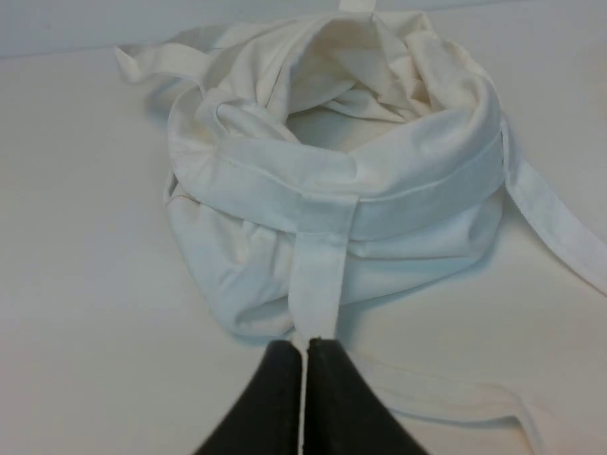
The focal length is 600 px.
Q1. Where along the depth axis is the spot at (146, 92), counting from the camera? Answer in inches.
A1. Approximately 19.1 inches.

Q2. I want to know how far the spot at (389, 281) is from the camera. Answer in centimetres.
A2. Approximately 30.2 centimetres.

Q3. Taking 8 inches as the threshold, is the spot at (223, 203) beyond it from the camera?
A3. Yes.

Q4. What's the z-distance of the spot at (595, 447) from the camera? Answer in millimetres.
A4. Approximately 239 millimetres.

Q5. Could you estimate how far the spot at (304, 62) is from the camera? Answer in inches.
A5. Approximately 15.2 inches.

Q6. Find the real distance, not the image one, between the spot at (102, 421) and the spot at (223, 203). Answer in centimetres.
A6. Approximately 11.2 centimetres.

